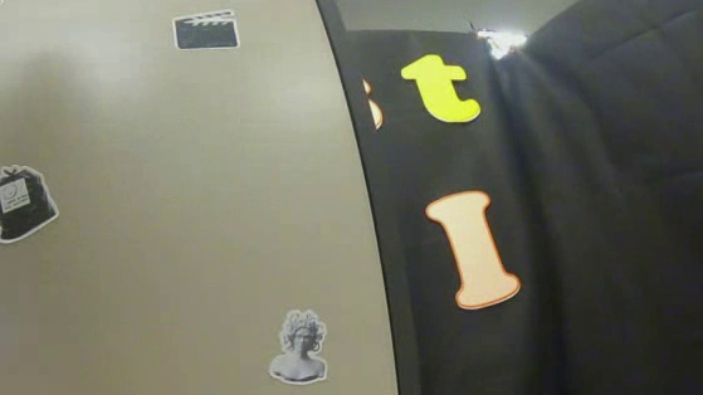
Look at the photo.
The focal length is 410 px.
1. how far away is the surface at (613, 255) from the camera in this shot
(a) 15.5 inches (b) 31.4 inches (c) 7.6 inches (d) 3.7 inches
(b)
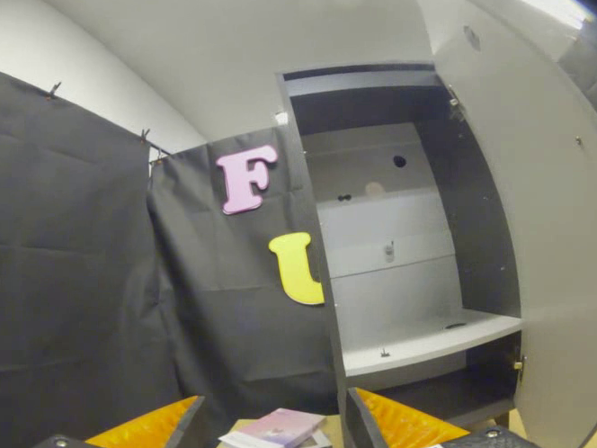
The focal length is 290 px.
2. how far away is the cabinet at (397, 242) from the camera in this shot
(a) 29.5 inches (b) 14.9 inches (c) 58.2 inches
(a)
